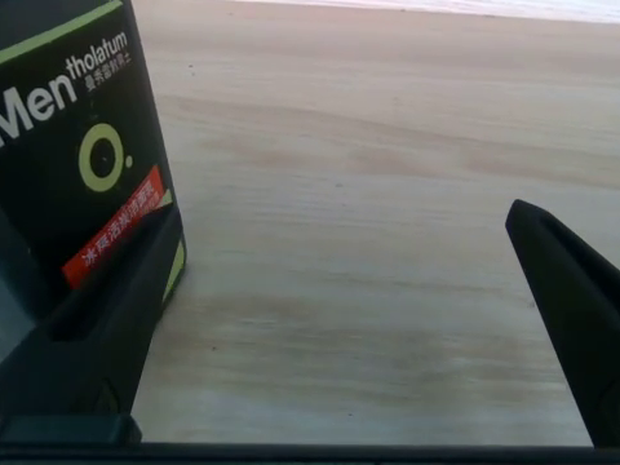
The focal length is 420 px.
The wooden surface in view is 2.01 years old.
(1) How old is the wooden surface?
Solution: 2.01 years
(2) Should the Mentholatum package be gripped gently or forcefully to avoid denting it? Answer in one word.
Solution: Gently
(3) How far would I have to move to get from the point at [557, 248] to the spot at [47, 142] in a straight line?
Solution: 11.6 centimetres
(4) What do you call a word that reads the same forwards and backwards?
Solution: A palindrome
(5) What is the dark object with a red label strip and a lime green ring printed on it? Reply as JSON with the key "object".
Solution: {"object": "Mentholatum Men product box"}
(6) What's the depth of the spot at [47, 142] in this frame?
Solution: 8.7 centimetres
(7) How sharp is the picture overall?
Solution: Slightly soft, but readable
